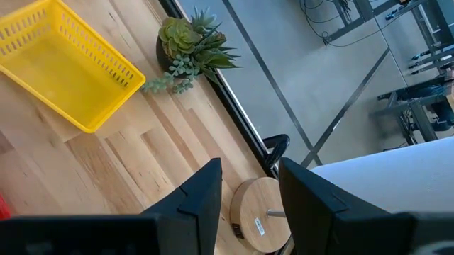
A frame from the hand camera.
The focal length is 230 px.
offset from gripper axis to the potted plant: 0.074 metres left and 0.040 metres up
the yellow basket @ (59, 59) left/right of gripper: left
the yellow basket vertical misalignment, end effector frame: 0.033 metres up
remaining TCP advance to the potted plant: 0.305 metres
